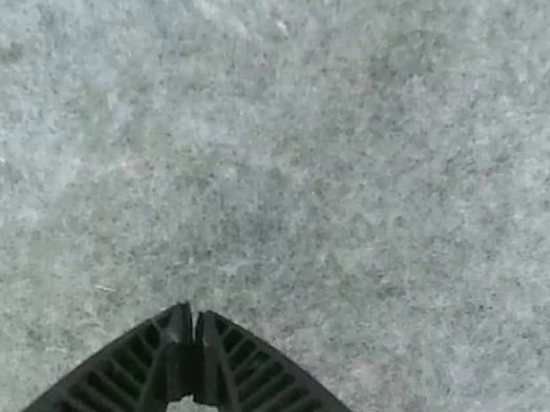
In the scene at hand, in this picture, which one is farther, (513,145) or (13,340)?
(513,145)

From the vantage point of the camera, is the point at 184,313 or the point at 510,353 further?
the point at 510,353

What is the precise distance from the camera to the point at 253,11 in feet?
0.480

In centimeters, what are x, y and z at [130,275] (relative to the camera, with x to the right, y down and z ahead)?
(-3.4, 1.6, 14.0)

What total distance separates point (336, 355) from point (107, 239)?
0.064m

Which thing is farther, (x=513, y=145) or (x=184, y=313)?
(x=513, y=145)

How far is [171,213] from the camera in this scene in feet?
0.466

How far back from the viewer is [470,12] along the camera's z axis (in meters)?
0.158

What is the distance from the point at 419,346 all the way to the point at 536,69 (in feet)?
0.253

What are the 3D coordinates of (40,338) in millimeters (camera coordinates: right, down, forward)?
(-54, 31, 135)

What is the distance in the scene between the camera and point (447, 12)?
0.157 m

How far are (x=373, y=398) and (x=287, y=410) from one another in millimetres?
63

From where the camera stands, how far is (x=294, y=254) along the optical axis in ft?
0.488

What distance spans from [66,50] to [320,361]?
97 millimetres

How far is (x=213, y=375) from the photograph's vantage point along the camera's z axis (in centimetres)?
11.4

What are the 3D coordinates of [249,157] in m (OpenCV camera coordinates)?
(-0.006, -0.012, 0.146)

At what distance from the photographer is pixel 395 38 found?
15.4cm

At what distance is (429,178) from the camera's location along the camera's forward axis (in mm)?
157

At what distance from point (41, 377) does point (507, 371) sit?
0.385ft

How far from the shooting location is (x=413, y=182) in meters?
0.156

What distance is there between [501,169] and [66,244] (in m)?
0.111
